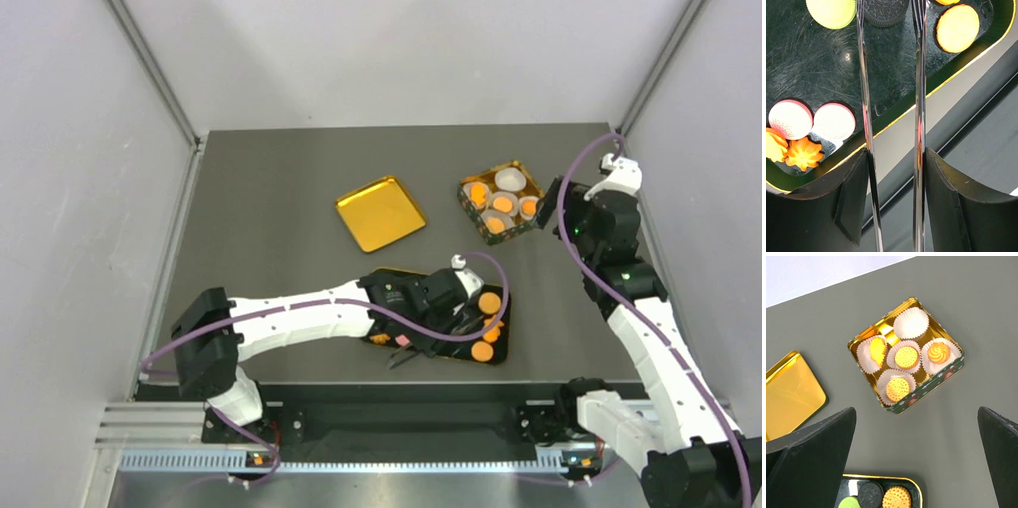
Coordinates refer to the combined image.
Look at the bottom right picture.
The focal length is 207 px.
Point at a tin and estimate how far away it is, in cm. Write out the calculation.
Location: (926, 390)
Edge pixels: (868, 382), (942, 328)
Apparent span = √((942 − 868)² + (382 − 328)²) = 92 px
Physical span ≈ 17.6 cm
Distance from the camera = focal length × physical span / apparent span = 207 × 17.6 / 92 = 39.6 cm
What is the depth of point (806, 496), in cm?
8.5
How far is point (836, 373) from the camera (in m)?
0.459
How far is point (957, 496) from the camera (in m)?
0.330
